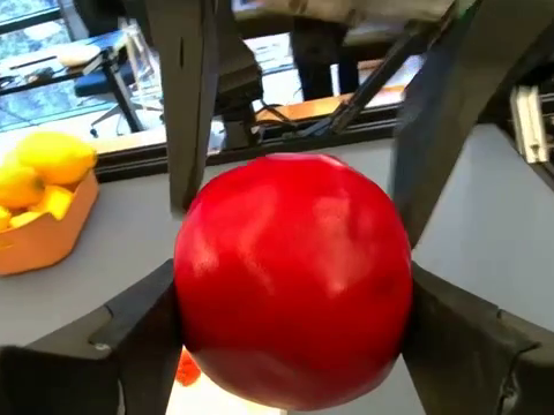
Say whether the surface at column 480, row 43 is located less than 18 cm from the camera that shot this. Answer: yes
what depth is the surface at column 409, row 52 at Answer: Maybe 50.3 cm.
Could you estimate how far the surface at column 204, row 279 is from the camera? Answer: The camera is 7.9 cm from the surface at column 204, row 279.
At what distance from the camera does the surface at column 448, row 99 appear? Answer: The surface at column 448, row 99 sits about 10.5 cm away.
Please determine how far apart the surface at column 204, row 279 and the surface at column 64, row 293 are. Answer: Roughly 43.5 cm.
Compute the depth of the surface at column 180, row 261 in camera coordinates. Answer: 8.5 cm, roughly.
